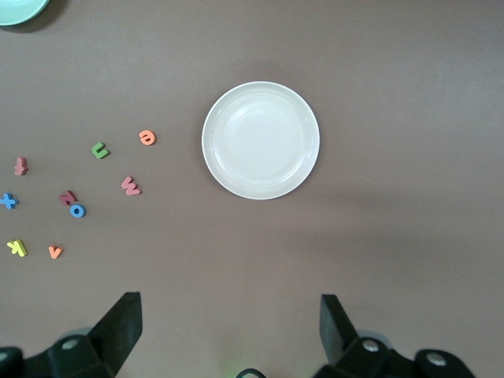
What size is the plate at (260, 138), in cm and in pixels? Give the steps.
Actual size ≈ 19.9 cm
Opposite edges: (201, 140), (319, 140)
Size in pixels = 319 - 201 = 118 px
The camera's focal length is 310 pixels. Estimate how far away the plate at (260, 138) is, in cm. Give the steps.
Distance = focal length · actual size / size in pixels = 310 · 19.9 / 118 = 52.3 cm
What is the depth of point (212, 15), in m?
0.494
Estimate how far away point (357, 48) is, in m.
0.501
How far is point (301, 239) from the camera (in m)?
0.578
